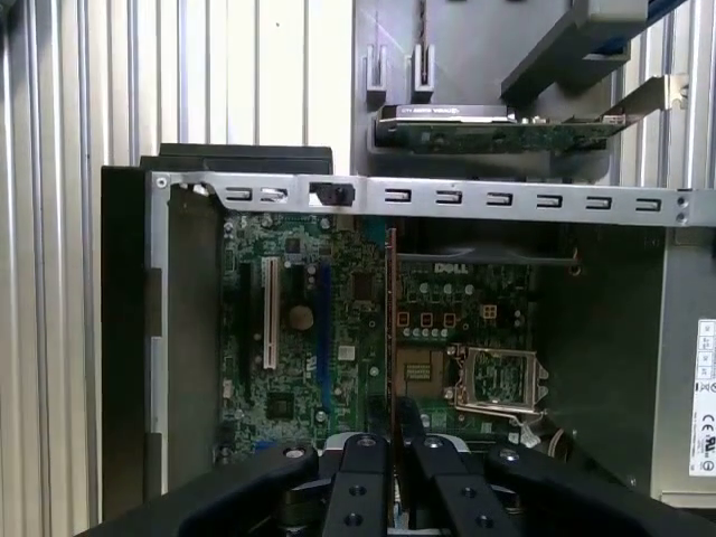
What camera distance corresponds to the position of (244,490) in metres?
0.095

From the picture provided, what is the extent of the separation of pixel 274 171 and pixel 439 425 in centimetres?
24.9

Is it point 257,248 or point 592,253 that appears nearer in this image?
point 592,253

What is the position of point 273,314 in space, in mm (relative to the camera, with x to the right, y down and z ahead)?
(-65, 31, 338)

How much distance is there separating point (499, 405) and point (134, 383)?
0.258 m

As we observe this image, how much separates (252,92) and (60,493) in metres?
0.370

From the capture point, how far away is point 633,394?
23.1 centimetres

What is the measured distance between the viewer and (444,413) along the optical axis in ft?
1.173

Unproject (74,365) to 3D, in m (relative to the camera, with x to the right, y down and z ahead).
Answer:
(-0.236, 0.076, 0.363)

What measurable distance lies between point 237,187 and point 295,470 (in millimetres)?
126

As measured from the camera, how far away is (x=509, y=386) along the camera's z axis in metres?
0.355

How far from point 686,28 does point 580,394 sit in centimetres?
31.2

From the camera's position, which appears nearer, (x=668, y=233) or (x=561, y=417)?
(x=668, y=233)

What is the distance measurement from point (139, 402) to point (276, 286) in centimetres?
15.6

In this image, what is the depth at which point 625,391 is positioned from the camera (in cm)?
23.7

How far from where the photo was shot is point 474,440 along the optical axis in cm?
35.8

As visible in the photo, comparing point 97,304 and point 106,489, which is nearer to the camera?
point 106,489

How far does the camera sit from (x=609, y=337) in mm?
254

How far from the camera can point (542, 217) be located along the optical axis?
0.630 feet

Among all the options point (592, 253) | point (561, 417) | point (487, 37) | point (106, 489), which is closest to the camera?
point (106, 489)

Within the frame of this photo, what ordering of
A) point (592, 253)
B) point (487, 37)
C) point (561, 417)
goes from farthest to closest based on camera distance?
point (487, 37), point (561, 417), point (592, 253)

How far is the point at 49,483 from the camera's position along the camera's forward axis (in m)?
0.367

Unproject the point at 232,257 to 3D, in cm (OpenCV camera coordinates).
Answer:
(-10.0, -1.3, 34.9)
